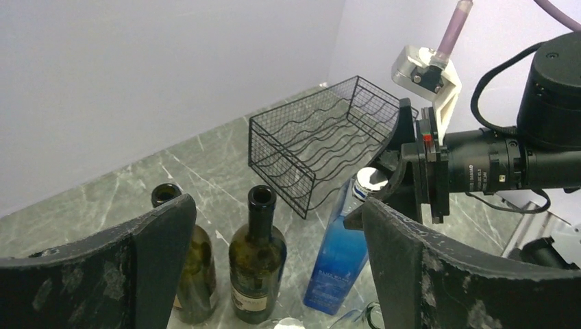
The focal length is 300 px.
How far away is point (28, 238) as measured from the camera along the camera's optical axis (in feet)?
1.745

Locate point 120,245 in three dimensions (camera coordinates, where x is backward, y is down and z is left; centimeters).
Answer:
(-8.4, 2.3, 4.8)

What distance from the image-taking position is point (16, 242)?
525 millimetres

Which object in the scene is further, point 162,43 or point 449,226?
point 449,226

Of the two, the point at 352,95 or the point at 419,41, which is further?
the point at 352,95

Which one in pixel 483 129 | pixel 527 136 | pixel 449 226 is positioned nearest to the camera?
pixel 527 136

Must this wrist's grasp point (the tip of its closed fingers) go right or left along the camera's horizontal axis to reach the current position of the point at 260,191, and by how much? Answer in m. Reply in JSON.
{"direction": "left", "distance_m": 0.024}

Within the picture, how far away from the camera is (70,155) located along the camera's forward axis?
1.920ft

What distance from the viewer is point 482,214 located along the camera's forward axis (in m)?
0.712

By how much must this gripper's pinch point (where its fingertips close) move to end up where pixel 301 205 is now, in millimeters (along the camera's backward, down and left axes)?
(-513, 71, -33)

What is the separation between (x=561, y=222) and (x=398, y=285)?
892mm

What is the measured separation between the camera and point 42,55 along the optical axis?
469mm

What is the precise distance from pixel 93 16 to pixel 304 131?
54.0 cm

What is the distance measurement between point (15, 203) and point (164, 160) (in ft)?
0.929

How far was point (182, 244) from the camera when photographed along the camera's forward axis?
0.131 metres

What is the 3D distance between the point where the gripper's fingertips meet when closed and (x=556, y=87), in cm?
19.4

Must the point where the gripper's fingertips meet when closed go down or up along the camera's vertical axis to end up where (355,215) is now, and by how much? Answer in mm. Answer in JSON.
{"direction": "down", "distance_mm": 33}

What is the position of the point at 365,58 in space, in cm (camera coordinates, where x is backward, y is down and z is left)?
(-92.4, -33.8, -23.7)

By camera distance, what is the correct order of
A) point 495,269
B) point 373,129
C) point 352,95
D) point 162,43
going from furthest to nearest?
point 352,95 → point 373,129 → point 162,43 → point 495,269

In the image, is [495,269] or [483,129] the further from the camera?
[483,129]

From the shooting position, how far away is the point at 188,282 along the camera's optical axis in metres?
0.364

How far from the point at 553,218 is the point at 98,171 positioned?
1.086 meters

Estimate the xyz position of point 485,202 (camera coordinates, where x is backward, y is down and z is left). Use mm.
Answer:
(-694, 85, -464)

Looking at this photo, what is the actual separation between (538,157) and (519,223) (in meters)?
0.606

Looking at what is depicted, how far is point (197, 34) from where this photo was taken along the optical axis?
0.629 metres

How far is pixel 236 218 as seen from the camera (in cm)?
61.8

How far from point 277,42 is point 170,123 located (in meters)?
0.356
